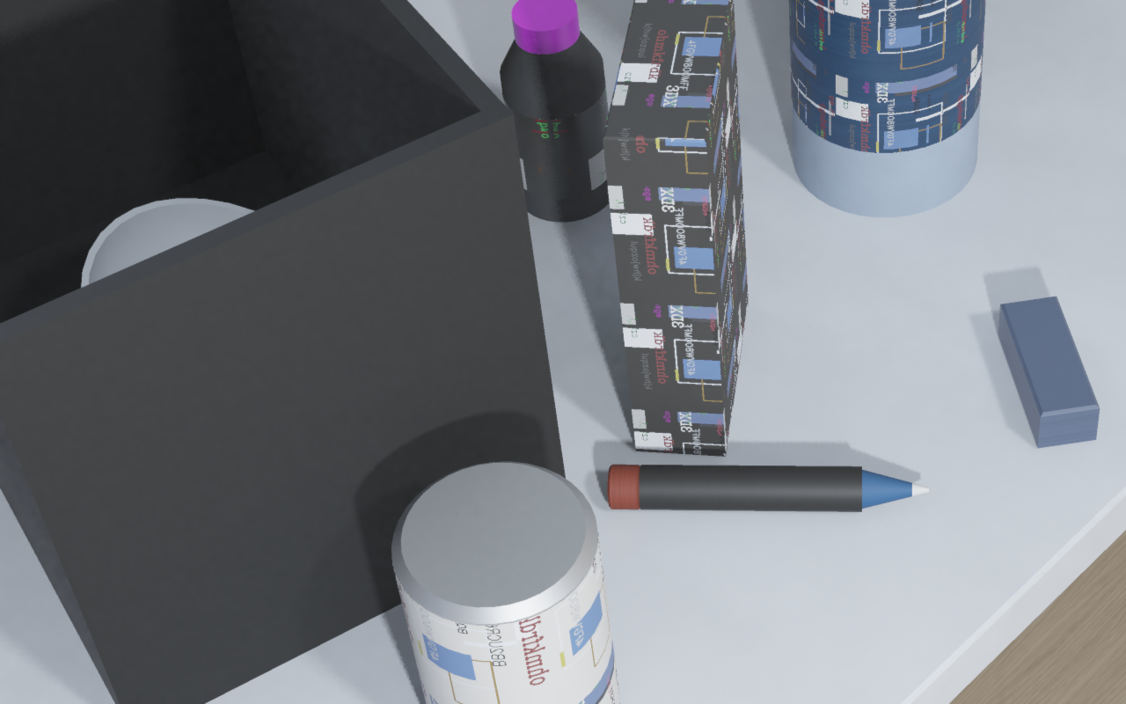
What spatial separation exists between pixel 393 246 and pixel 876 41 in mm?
286

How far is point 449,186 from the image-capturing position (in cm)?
77.3

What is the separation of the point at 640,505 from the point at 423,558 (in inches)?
6.36

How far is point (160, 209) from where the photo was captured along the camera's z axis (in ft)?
3.13

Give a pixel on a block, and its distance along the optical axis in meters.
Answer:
[1048, 372], 0.926 meters

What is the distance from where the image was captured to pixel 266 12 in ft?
3.23

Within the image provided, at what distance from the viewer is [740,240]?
0.95m

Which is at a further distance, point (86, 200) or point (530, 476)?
point (86, 200)

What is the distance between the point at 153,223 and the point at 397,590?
7.82 inches

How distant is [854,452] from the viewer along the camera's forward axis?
935 mm

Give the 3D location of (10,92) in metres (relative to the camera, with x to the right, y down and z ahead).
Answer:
(-0.253, -0.119, 1.009)

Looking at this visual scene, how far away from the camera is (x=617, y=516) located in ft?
3.03

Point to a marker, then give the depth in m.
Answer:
(752,487), 0.905 m

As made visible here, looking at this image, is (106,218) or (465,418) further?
(106,218)

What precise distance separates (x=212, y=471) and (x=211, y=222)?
20.6cm

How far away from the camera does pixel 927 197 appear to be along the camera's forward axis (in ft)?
3.37

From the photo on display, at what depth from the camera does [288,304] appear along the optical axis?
76.7 cm

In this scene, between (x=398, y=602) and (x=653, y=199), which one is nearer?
(x=653, y=199)

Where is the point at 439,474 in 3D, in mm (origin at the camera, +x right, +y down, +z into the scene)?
(-49, 48, 865)
